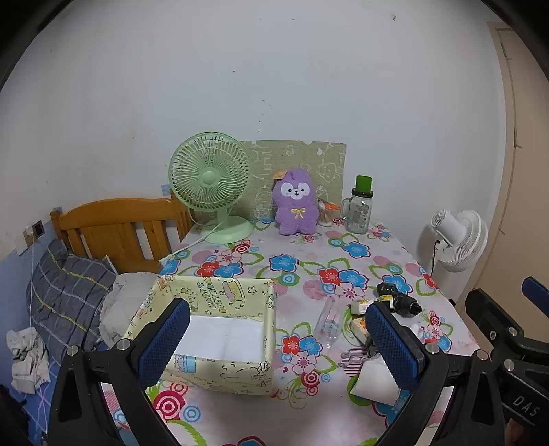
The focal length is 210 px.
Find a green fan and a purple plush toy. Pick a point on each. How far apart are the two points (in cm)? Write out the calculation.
Green fan: pixel (210, 167), depth ≈ 47.2 cm
Purple plush toy: pixel (294, 197), depth ≈ 64.1 cm
Gap across the image ≈ 21.9 cm
Depth gap = 64.1 - 47.2 = 16.9 cm
Straight-line distance = √(gap across the image² + depth gap²) = √(21.9² + 16.9²) = 27.7 cm
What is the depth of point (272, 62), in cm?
51.4
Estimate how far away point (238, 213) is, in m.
0.777
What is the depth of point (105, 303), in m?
0.591
